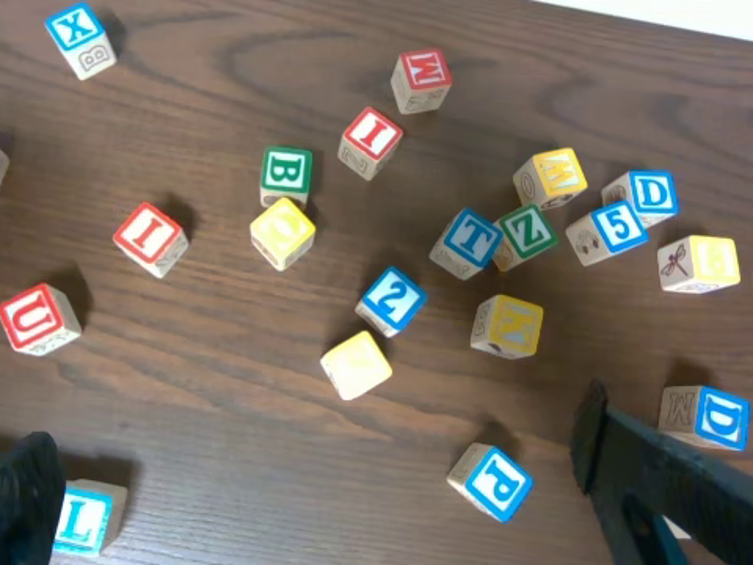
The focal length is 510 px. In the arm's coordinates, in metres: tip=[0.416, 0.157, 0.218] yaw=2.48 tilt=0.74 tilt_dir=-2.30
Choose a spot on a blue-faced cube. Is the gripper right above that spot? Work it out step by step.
Blue-faced cube: at (705, 415)
Where the gripper would land: (283, 448)
Offset right in the picture: about 0.249 m
Offset up in the picture: about 0.020 m
Picture right, in the arm's axes = (cos(yaw), sin(yaw)) = (cos(2.48), sin(2.48)) = (-0.789, 0.614)
Picture up, in the arm's axes = (-sin(yaw), cos(yaw)) = (-0.614, -0.789)
Move = offset right * picture right + offset up * picture up = 0.249 * (-0.789, 0.614) + 0.020 * (-0.614, -0.789) = (-0.209, 0.137) m
Goal = tip + move = (0.416, 0.157) + (-0.209, 0.137) = (0.207, 0.294) m
Distance to move = sqrt((-0.209)^2 + 0.137^2) = 0.250 m
Lined up (within 0.02 m)? 0.250 >= 0.02, so no
